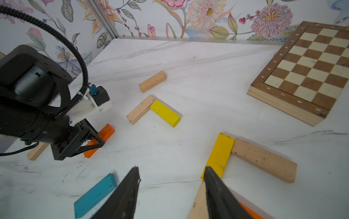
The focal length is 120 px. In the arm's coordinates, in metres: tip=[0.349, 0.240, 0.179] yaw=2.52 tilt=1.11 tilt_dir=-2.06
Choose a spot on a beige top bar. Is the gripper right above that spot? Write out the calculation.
Beige top bar: at (264, 160)
Where the gripper would land: (195, 190)
Offset right in the image ≈ 0.123 m
Offset up in the image ≈ 0.036 m
Image right, in the arm's axes = (cos(yaw), sin(yaw)) = (cos(2.52), sin(2.52)) = (-0.813, 0.582)
Image up, in the arm's axes = (-sin(yaw), cos(yaw)) = (-0.582, -0.813)
Move = offset right * image right + offset up * image up = 0.123 * (-0.813, 0.582) + 0.036 * (-0.582, -0.813) = (-0.121, 0.042) m
New position = tip + move = (0.349, 0.240) + (-0.121, 0.042) = (0.228, 0.282) m
Distance to move = sqrt((-0.121)^2 + 0.042^2) = 0.128 m
Lined up (within 0.02 m)? 0.128 >= 0.02, so no
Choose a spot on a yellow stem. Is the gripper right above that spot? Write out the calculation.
Yellow stem: at (220, 154)
Where the gripper would land: (195, 190)
Offset right in the image ≈ 0.054 m
Offset up in the image ≈ 0.051 m
Image right, in the arm's axes = (cos(yaw), sin(yaw)) = (cos(2.52), sin(2.52)) = (-0.813, 0.582)
Image up, in the arm's axes = (-sin(yaw), cos(yaw)) = (-0.582, -0.813)
Move = offset right * image right + offset up * image up = 0.054 * (-0.813, 0.582) + 0.051 * (-0.582, -0.813) = (-0.074, -0.010) m
New position = tip + move = (0.349, 0.240) + (-0.074, -0.010) = (0.275, 0.230) m
Distance to move = sqrt((-0.074)^2 + (-0.010)^2) = 0.075 m
Lined up (within 0.02 m)? 0.075 >= 0.02, so no
